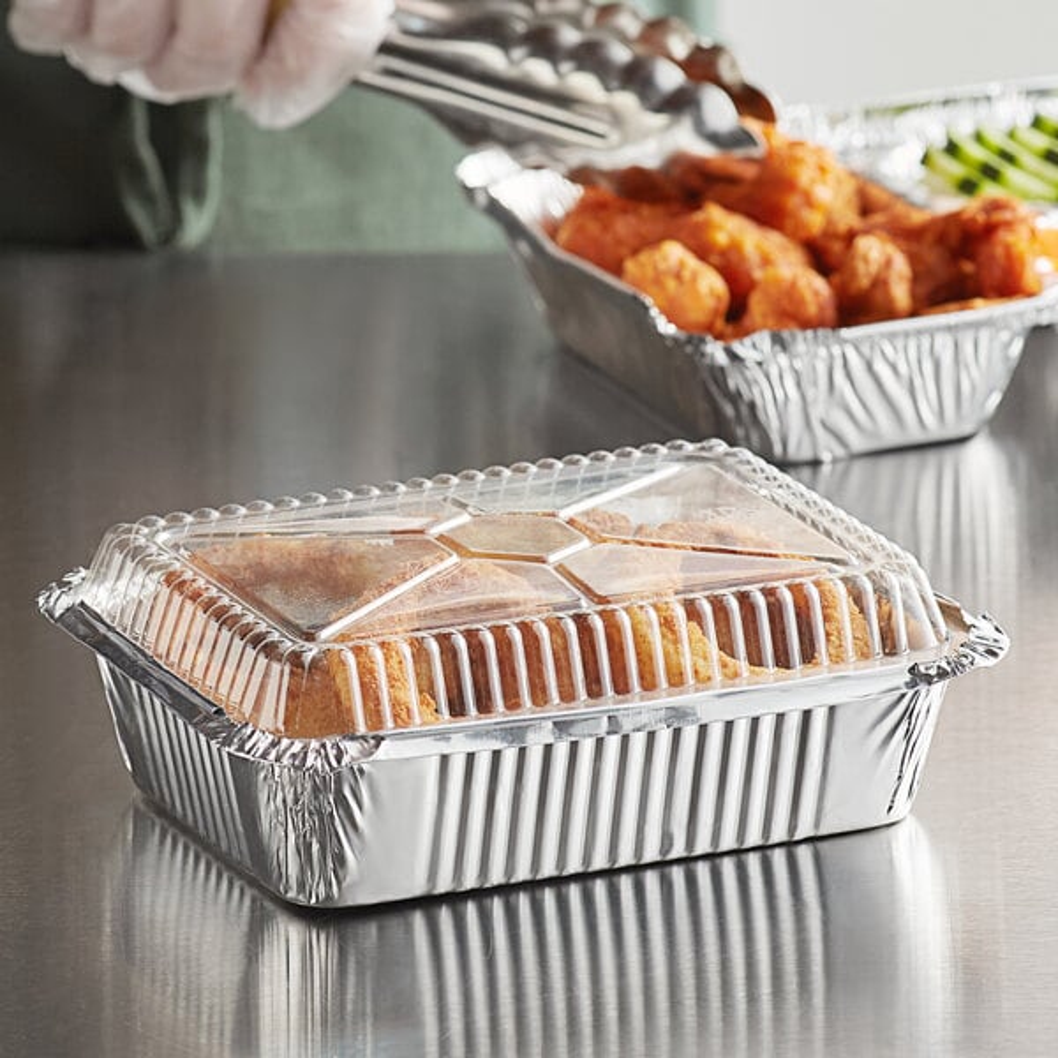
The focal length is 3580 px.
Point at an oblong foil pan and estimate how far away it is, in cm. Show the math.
Position in the image: (528, 773)
Opposite edges: (140, 787), (923, 759)
Apparent size = sqrt((923 - 140)^2 + (787 - 759)^2) = 784 px
Physical size ≈ 21.1 cm
Depth = focal length * physical size / apparent size = 3580 * 21.1 / 784 = 96.3 cm
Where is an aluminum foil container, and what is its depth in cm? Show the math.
Position in the image: (499, 746)
Opposite edges: (111, 690), (1000, 655)
Apparent size = sqrt((1000 - 111)^2 + (690 - 655)^2) = 890 px
Physical size ≈ 24.2 cm
Depth = focal length * physical size / apparent size = 3580 * 24.2 / 890 = 97.3 cm
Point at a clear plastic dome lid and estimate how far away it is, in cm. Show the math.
Position in the image: (510, 591)
Opposite edges: (101, 612), (919, 570)
Apparent size = sqrt((919 - 101)^2 + (612 - 570)^2) = 819 px
Physical size ≈ 22.5 cm
Depth = focal length * physical size / apparent size = 3580 * 22.5 / 819 = 98.4 cm
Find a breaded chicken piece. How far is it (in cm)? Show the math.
Position in the image: (796, 193)
Opposite edges: (713, 186), (859, 198)
Apparent size = sqrt((859 - 713)^2 + (198 - 186)^2) = 146 px
Physical size ≈ 5.9 cm
Depth = focal length * physical size / apparent size = 3580 * 5.9 / 146 = 144.7 cm
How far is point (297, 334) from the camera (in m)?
1.569
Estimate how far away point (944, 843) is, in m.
1.018
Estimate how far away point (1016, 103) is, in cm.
171.2
